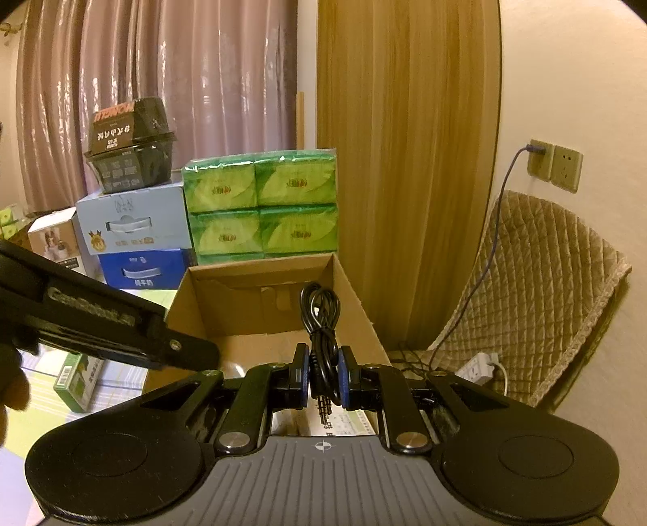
the depth at the black tub?
Answer:
42.5 cm
I want to know how far the point at x=186, y=98 is from the camera.
Answer:
120.1 cm
